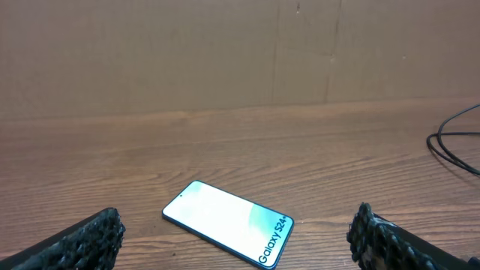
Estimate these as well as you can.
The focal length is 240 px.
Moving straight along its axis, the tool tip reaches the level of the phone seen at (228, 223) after 14.7 centimetres.
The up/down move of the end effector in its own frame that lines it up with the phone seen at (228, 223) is 15.4 centimetres down.
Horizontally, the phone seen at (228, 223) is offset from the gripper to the left.
